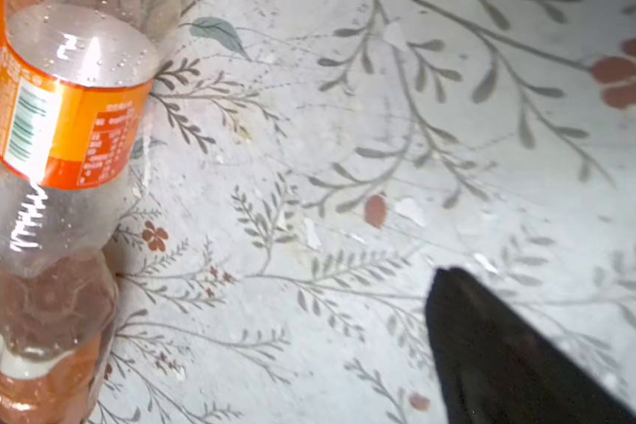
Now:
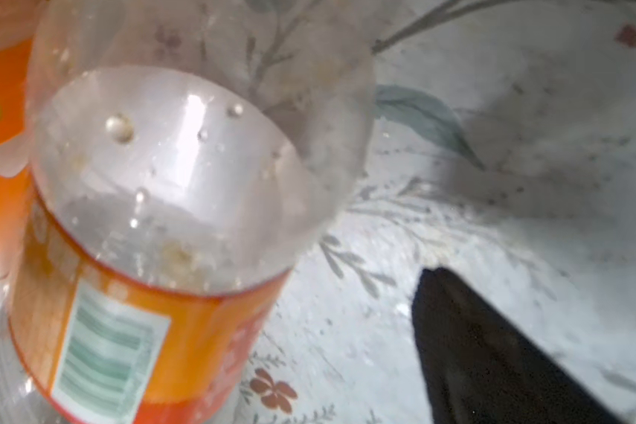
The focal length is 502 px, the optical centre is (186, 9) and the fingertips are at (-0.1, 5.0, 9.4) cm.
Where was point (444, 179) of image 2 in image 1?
[234, 70]
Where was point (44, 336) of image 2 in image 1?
[2, 120]
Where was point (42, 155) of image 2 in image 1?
[14, 28]
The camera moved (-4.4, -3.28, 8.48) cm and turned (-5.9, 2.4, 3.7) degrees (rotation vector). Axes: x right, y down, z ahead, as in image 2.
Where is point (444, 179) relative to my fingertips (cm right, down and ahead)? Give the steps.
In image 1: (234, 70)
Lens distortion: small
Without the rotation = (234, 70) rotated by (5.9, -2.4, -3.7) degrees = (215, 15)
Disparity in x = 215 - 444 = -229 px
Pixels from centre = 215 - 186 = 29 px
Depth = (focal length * move right - pixels from centre * move ahead) / disparity = (502 * (-4.4) - 29 * 8.48) / (-229) = (-2208.8 - 245.92) / (-229) = -2454.72 / (-229) = 10.7 cm
Right of the camera ≈ 5.5 cm
Down from the camera ≈ 3.4 cm
Offset = (right, down, depth) - fingertips = (5.5, 3.4, 10.7) - (-0.1, 5.0, 9.4) = (5.6, -1.6, 1.3) cm
Between the fingers? no
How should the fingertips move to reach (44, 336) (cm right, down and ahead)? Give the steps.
In image 1: (2, 120)
Lens distortion: small
Without the rotation = (2, 120) rotated by (5.9, -2.4, -3.7) degrees = (-13, 80)
Disparity in y = 80 - 336 = -256 px
Pixels from centre = 80 - 9 = 71 px
Depth = (focal length * move down - pixels from centre * move ahead) / disparity = (502 * (-3.28) - 71 * 8.48) / (-256) = (-1646.56 - 602.08) / (-256) = -2248.64 / (-256) = 8.8 cm
Right of the camera ≈ -2.5 cm
Down from the camera ≈ 5.4 cm
Offset = (right, down, depth) - fingertips = (-2.5, 5.4, 8.8) - (-0.1, 5.0, 9.4) = (-2.4, 0.4, -0.6) cm
Between the fingers? maybe
